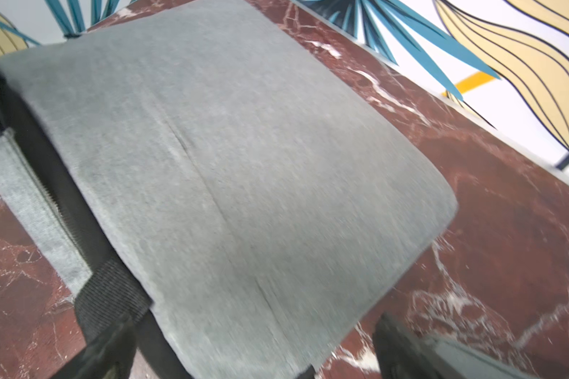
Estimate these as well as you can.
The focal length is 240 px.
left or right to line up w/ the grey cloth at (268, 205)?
right
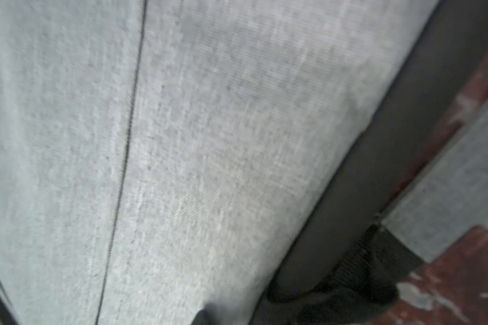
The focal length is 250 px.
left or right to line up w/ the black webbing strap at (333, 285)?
right
